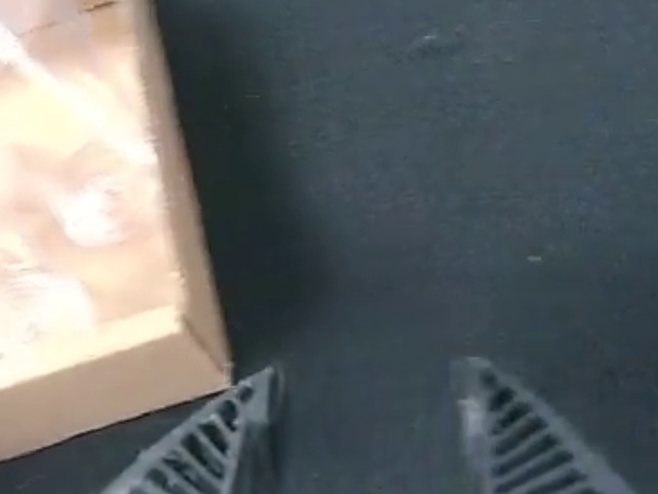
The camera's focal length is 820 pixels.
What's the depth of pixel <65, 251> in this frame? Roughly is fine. The depth is 26 cm.
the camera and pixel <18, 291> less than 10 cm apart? nope
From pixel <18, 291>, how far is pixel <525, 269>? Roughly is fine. About 15 cm, straight-line.
